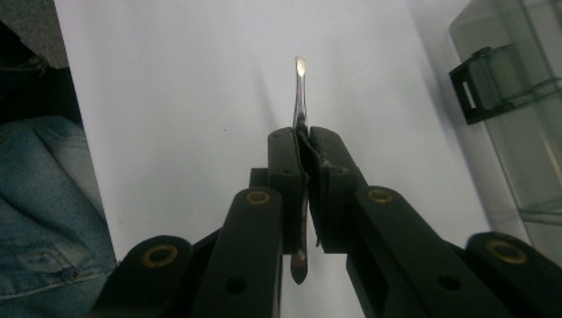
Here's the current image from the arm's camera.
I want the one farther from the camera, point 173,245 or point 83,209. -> I'd go with point 83,209.
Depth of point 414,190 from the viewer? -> That's 13.6 centimeters.
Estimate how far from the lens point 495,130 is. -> The depth is 13.0 centimeters.
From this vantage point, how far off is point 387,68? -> 14.3 centimeters or so.
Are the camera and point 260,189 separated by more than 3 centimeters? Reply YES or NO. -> YES
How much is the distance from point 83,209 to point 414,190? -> My estimate is 24.7 centimeters.
